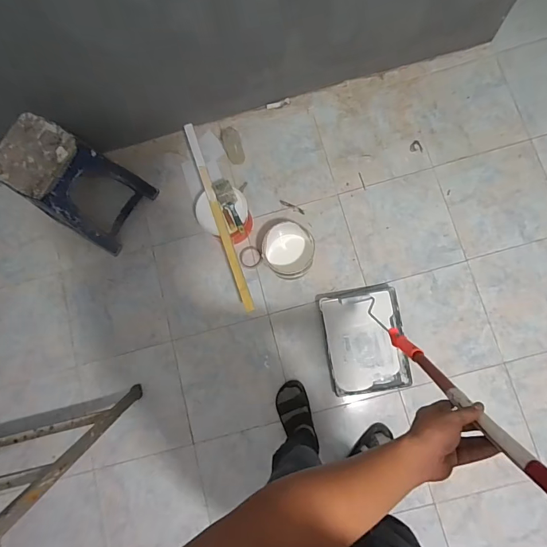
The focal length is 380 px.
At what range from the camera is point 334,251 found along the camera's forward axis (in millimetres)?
1431

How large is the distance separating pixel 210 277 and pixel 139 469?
728 millimetres

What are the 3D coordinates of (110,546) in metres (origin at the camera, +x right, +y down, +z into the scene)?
(-0.598, 1.006, 1.392)

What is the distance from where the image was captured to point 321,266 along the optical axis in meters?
1.426

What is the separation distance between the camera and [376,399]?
4.435 feet

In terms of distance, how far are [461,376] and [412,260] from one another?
45.0 centimetres

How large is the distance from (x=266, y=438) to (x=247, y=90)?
128.0 centimetres

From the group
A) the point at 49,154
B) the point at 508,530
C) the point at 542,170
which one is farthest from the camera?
the point at 542,170

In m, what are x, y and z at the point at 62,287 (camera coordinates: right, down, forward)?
(-0.832, 0.055, 1.493)

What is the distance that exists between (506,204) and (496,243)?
0.512 feet

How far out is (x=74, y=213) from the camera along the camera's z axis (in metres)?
1.231

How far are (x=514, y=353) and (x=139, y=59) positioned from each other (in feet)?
5.299

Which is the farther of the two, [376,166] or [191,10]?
[376,166]

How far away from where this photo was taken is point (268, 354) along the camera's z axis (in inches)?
55.28

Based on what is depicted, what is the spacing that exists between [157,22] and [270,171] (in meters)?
0.617

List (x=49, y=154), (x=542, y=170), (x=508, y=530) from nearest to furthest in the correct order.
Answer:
(x=49, y=154) < (x=508, y=530) < (x=542, y=170)

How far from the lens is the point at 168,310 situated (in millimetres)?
1474

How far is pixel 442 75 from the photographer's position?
1.522 meters

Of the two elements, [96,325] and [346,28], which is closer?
[346,28]

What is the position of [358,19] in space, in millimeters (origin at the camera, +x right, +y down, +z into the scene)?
(292, -877, 1305)

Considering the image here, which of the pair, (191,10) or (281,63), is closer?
(191,10)

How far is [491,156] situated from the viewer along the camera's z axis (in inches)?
57.57

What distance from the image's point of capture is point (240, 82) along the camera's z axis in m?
1.391
